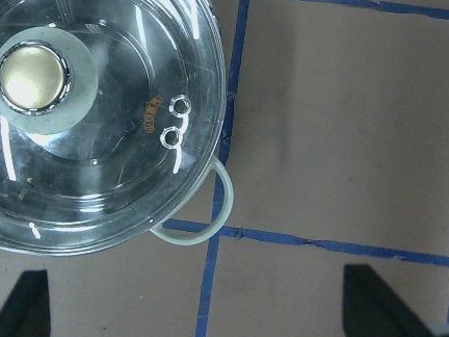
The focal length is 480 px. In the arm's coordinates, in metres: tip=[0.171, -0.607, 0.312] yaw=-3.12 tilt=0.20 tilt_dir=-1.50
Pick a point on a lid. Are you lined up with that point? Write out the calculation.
Lid: at (56, 67)
Going straight down, the gripper lands at: (179, 212)
Offset right in the picture ≈ -0.071 m
Offset up in the picture ≈ 0.094 m
Picture right, in the arm's axes = (cos(yaw), sin(yaw)) = (cos(-3.12), sin(-3.12)) = (-1.000, -0.022)
Picture up, in the arm's axes = (-sin(yaw), cos(yaw)) = (0.022, -1.000)
Move = offset right × picture right + offset up × picture up = -0.071 × (-1.000, -0.022) + 0.094 × (0.022, -1.000) = (0.073, -0.092) m
Goal = tip + move = (0.171, -0.607) + (0.073, -0.092) = (0.244, -0.699) m
Distance to move = √(0.073² + (-0.092)²) = 0.117 m
Lined up (within 0.02 m)? 0.117 ≥ 0.02, so no
